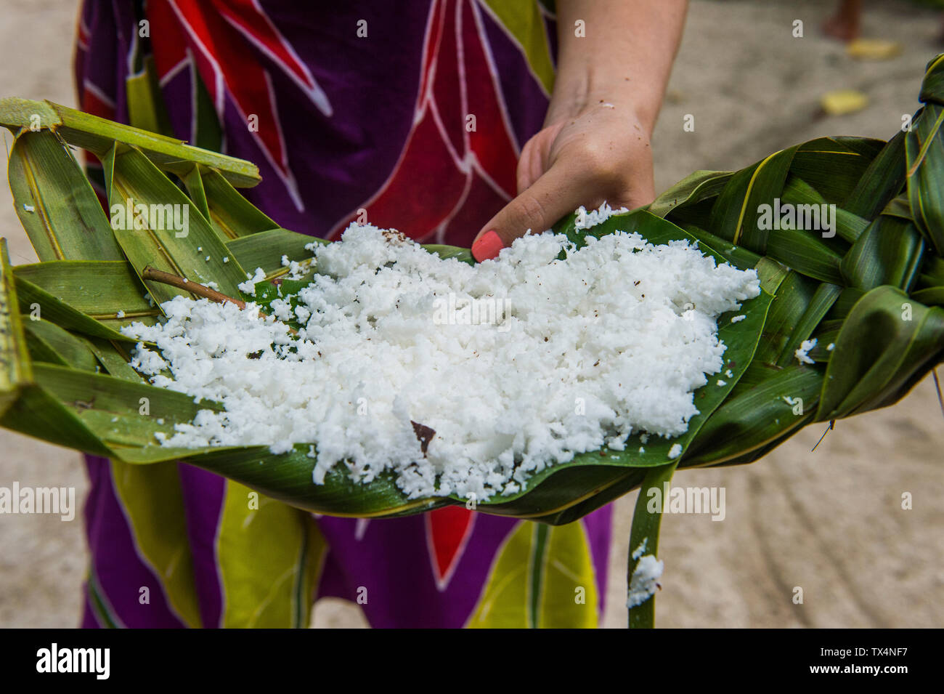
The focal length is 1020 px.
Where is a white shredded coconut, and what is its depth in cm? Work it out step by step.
Pixel: (452, 357)
Opposite edges: (141, 371), (759, 291)
Span in pixels = √((759 - 141)² + (371 - 291)²) = 623 px
Real span ≈ 29.0 cm
Distance = focal length × real span / span in pixels = 1020 × 29.0 / 623 = 47.5 cm
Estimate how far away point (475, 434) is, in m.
0.452
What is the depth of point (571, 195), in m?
0.528
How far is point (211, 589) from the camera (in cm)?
63.6
